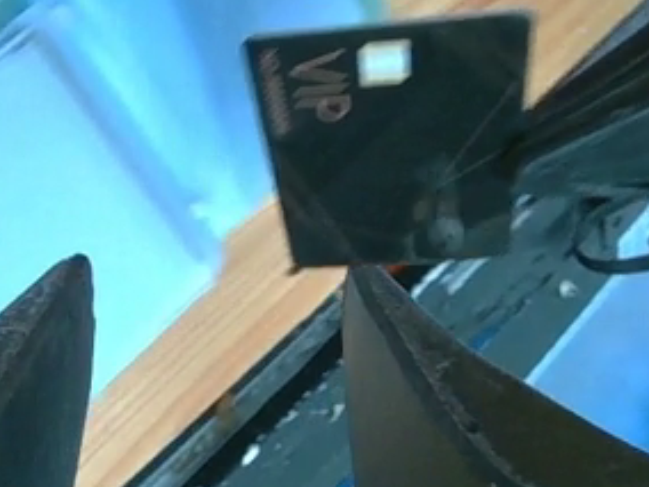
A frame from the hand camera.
the dark credit card width (real):
50 mm.
depth at the dark credit card:
192 mm.
